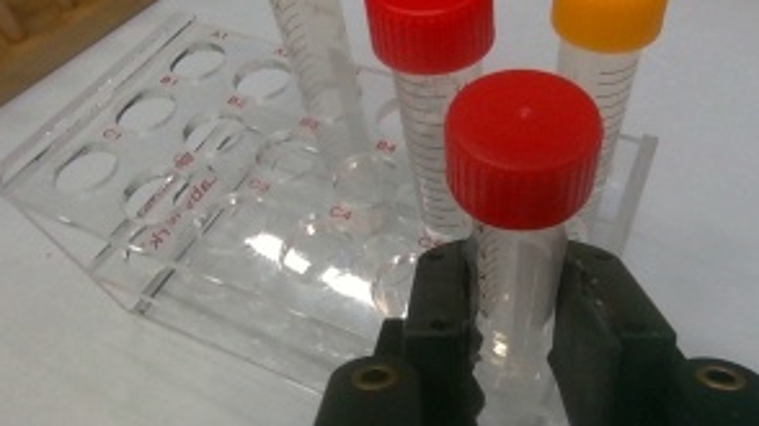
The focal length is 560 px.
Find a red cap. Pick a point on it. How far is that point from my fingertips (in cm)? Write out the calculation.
Where the fingertips would meet: at (502, 293), depth: about 11.2 cm
Red cap: at (522, 125), depth: about 5.8 cm
Ahead = object depth - fingertip depth = 5.8 - 11.2 = -5.4 cm
Right of the fingertips: about -0.2 cm
Down from the fingertips: about -2.1 cm
Straight-line distance = sqrt(ahead^2 + right^2 + down^2) = sqrt((-5.4)^2 + (-0.2)^2 + (-2.1)^2) = 5.8 cm
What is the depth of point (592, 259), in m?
0.093
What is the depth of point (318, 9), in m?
0.129
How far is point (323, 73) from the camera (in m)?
0.144
